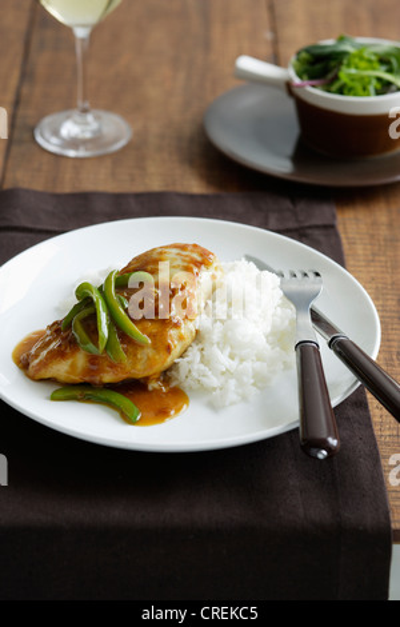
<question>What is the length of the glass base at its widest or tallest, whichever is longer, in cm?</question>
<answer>8.9 centimetres</answer>
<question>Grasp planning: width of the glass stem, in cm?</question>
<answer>0.7 centimetres</answer>
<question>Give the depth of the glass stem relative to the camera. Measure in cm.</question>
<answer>109.9 centimetres</answer>
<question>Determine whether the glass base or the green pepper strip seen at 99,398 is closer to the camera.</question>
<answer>The green pepper strip</answer>
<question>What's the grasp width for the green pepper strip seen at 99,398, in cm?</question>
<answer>0.8 centimetres</answer>
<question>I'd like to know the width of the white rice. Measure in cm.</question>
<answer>9.0 centimetres</answer>
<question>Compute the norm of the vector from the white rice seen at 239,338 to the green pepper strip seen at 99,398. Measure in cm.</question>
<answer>10.1 centimetres</answer>
